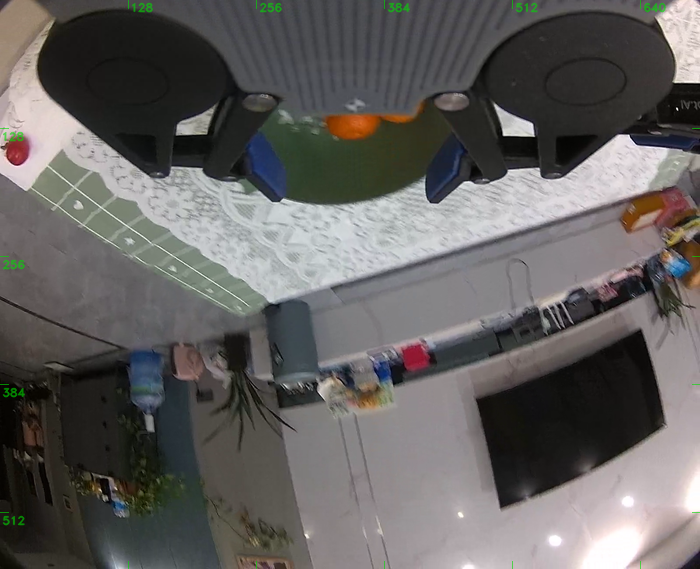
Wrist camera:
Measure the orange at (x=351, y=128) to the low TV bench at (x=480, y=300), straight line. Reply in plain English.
distance from the orange at (x=351, y=128) to the low TV bench at (x=480, y=300) is roughly 1.58 m

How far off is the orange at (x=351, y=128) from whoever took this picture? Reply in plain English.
Measured from the camera, the orange at (x=351, y=128) is 0.27 m away.

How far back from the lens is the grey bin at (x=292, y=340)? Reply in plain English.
The estimated depth of the grey bin at (x=292, y=340) from the camera is 1.60 m.

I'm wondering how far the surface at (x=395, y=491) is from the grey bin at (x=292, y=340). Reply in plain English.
As the crow flies, the grey bin at (x=292, y=340) to the surface at (x=395, y=491) is 1.09 m.

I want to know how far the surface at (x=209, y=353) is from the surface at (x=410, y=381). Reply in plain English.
Between the surface at (x=209, y=353) and the surface at (x=410, y=381), the distance is 1.30 m.

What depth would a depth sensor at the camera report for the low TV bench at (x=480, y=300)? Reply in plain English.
The low TV bench at (x=480, y=300) has a depth from the camera of 1.66 m.

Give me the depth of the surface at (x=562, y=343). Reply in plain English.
Measured from the camera, the surface at (x=562, y=343) is 1.68 m away.

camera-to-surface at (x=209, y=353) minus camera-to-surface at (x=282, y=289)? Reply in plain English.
Depth-wise, the surface at (x=209, y=353) exceeds the surface at (x=282, y=289) by 1.36 m.

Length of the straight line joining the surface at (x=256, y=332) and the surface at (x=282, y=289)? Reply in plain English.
The 3D distance between the surface at (x=256, y=332) and the surface at (x=282, y=289) comes to 1.42 m.

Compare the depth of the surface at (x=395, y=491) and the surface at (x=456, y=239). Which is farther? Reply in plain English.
Of the surface at (x=395, y=491) and the surface at (x=456, y=239), the one sitting further away is the surface at (x=395, y=491).

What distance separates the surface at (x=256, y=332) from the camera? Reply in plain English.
The distance between the camera and the surface at (x=256, y=332) comes out to 1.91 m.

